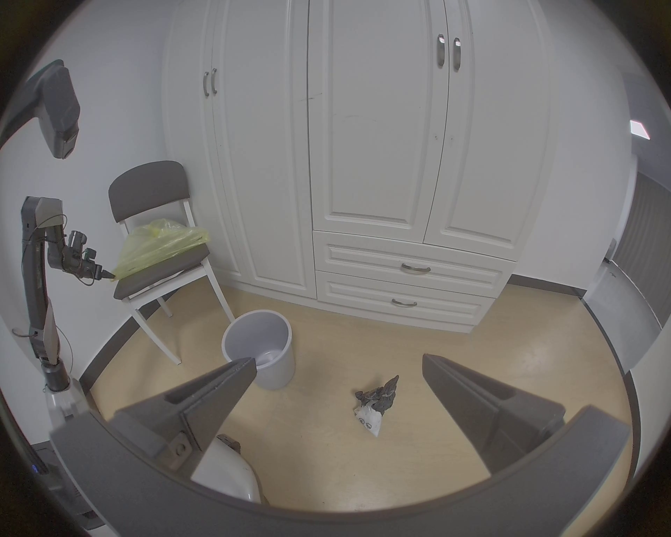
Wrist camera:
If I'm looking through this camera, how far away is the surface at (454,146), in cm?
38.9 centimeters.
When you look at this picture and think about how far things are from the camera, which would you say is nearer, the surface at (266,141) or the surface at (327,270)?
The surface at (266,141).
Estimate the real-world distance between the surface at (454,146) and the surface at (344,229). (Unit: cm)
43.5 centimeters.
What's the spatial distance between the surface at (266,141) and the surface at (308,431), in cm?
97.8 centimeters.
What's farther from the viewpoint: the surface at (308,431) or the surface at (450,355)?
The surface at (450,355).
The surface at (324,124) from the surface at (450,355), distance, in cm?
101.3 centimeters.
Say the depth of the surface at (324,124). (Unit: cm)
44.6 centimeters.
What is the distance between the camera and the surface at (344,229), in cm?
62.8 centimeters.
